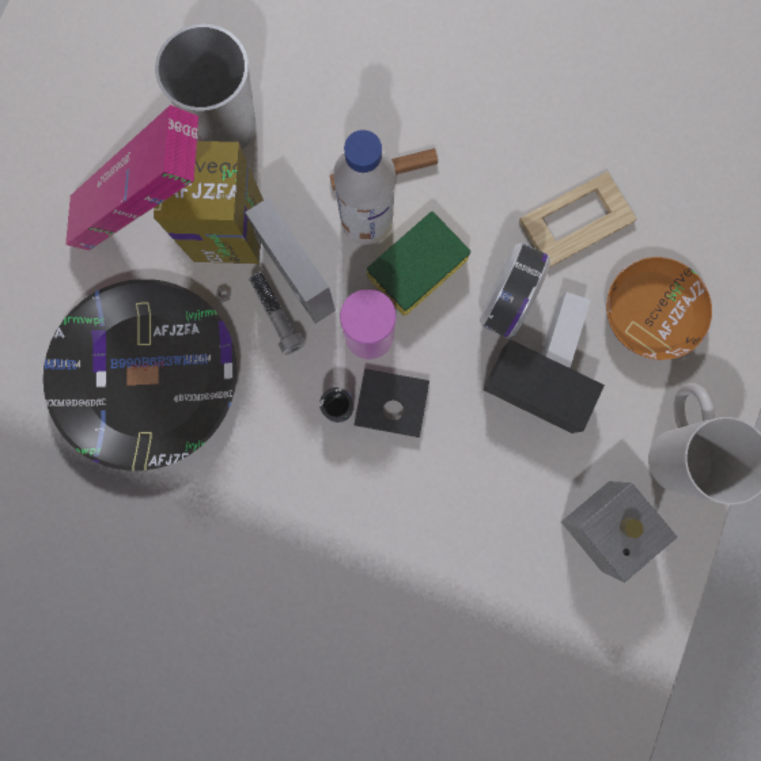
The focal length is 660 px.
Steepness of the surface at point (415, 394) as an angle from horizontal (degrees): 0
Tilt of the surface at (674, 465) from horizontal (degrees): 87
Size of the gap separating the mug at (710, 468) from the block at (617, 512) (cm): 3.2
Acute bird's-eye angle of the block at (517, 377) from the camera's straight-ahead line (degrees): 64
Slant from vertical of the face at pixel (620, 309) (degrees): 90
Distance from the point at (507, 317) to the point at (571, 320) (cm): 8.1
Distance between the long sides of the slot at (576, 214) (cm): 2.9
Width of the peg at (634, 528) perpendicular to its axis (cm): 1.6
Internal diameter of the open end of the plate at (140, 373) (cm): 17.8
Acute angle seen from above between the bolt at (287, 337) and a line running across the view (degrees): 62
